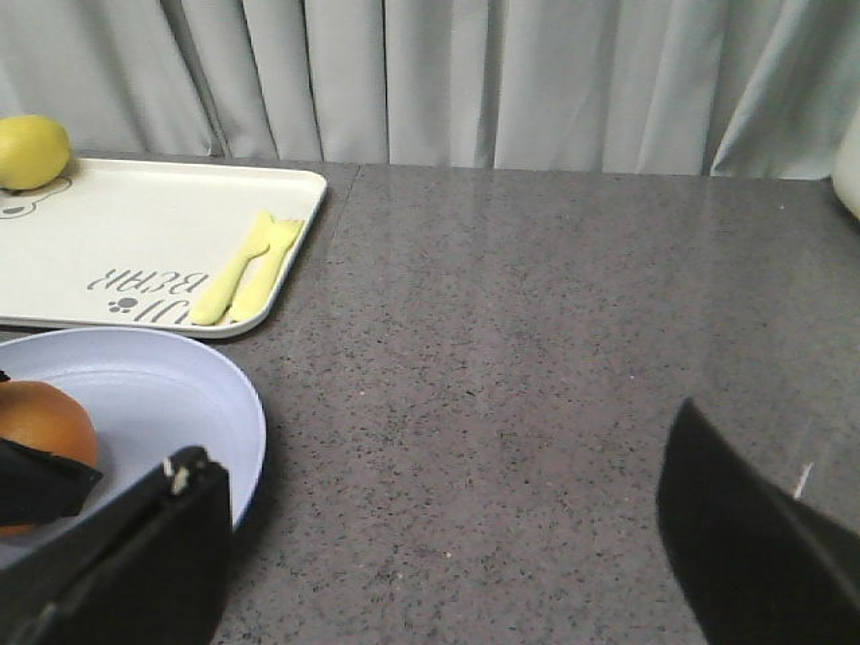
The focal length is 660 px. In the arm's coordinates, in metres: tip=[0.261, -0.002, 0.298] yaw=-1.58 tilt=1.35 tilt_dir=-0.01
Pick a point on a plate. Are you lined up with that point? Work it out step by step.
Plate: pixel (163, 390)
Going straight down, the gripper lands: below the picture
Gap right in the picture ≈ -0.162 m
Gap up in the picture ≈ 0.222 m
Picture right, in the arm's axes = (cos(yaw), sin(yaw)) = (cos(-1.58), sin(-1.58)) = (-0.009, -1.000)
Picture up, in the arm's axes = (-sin(yaw), cos(yaw)) = (1.000, -0.009)
Move = gap right × picture right + gap up × picture up = -0.162 × (-0.009, -1.000) + 0.222 × (1.000, -0.009) = (0.223, 0.160) m
New position = tip + move = (0.261, -0.002) + (0.223, 0.160) = (0.484, 0.158) m
Distance to move = √(0.223² + 0.160²) = 0.274 m
Lined up (within 0.02 m)? 0.274 ≥ 0.02, so no
